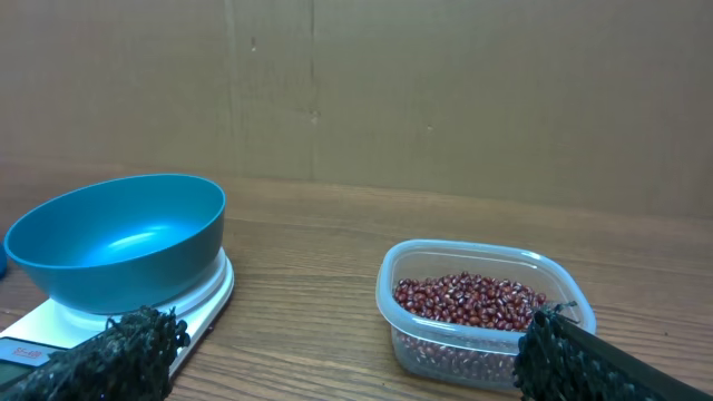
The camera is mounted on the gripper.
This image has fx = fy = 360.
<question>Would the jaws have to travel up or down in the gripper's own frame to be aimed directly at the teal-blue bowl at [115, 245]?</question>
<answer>Go down.</answer>
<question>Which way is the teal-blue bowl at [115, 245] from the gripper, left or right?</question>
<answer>Left!</answer>
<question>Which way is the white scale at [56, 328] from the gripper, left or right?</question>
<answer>Left!</answer>
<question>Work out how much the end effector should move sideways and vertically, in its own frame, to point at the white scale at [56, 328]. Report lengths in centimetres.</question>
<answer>You'd move 24.9 centimetres to the left and 15.1 centimetres down.</answer>
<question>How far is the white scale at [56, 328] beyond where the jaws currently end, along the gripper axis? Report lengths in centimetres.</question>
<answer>Something like 15.3 centimetres.</answer>
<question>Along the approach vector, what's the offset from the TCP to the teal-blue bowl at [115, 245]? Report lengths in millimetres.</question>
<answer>242 millimetres or so.</answer>
